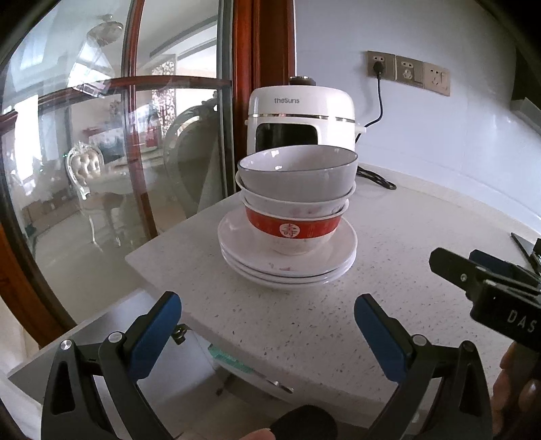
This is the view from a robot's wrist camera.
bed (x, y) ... can't see any bed
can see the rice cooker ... yes
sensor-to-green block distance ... green block not found
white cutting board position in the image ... not visible
